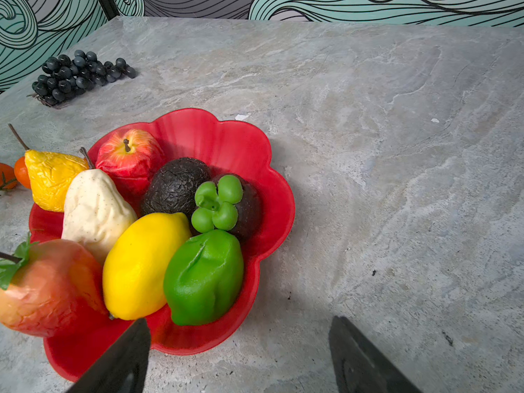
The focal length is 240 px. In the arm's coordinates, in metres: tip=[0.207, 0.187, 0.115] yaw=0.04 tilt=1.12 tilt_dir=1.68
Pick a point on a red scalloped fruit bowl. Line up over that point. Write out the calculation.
Red scalloped fruit bowl: pixel (220, 134)
Where the gripper would land: (256, 356)
Offset right in the picture: about -0.028 m
Offset up in the picture: about 0.199 m
Picture right, in the arm's axes = (cos(yaw), sin(yaw)) = (cos(0.04), sin(0.04)) = (0.999, 0.040)
Picture up, in the arm's axes = (-sin(yaw), cos(yaw)) = (-0.040, 0.999)
Move = offset right * picture right + offset up * picture up = -0.028 * (0.999, 0.040) + 0.199 * (-0.040, 0.999) = (-0.036, 0.198) m
New position = tip + move = (0.207, 0.187) + (-0.036, 0.198) = (0.171, 0.385) m
Distance to move = sqrt((-0.036)^2 + 0.198^2) = 0.201 m
Lined up to begin with (within 0.02 m)? 0.201 >= 0.02, so no
